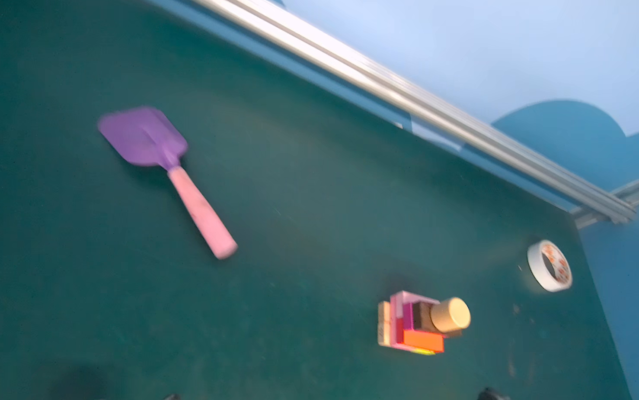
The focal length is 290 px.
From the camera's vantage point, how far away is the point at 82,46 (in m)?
0.381

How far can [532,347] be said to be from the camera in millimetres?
450

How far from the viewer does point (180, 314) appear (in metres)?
0.284

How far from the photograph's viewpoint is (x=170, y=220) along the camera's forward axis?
0.322m

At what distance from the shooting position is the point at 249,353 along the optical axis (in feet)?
0.950

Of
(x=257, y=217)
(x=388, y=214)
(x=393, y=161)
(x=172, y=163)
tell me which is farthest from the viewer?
(x=393, y=161)

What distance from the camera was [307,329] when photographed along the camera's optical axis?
12.74 inches

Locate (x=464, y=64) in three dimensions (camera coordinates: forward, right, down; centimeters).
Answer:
(47.4, 23.1, -19.6)

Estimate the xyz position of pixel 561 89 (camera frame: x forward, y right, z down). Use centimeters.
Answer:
(48.9, 40.3, -16.9)

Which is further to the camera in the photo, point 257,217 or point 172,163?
point 257,217

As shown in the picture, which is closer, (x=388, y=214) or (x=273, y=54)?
(x=388, y=214)

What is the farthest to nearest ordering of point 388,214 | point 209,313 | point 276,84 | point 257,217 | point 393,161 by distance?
1. point 393,161
2. point 276,84
3. point 388,214
4. point 257,217
5. point 209,313

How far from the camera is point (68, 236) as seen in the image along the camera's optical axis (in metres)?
0.281

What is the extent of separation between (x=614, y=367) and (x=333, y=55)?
2.449 ft

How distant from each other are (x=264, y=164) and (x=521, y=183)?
590mm

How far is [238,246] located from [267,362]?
124mm

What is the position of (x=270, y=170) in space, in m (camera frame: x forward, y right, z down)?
(0.406, -0.066, -0.035)

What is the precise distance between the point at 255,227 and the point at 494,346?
397mm

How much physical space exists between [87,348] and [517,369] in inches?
21.71

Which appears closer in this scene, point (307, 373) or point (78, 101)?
point (307, 373)

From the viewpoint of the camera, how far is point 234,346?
0.288 meters

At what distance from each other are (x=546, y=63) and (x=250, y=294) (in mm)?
539

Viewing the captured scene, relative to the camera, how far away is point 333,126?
0.495m
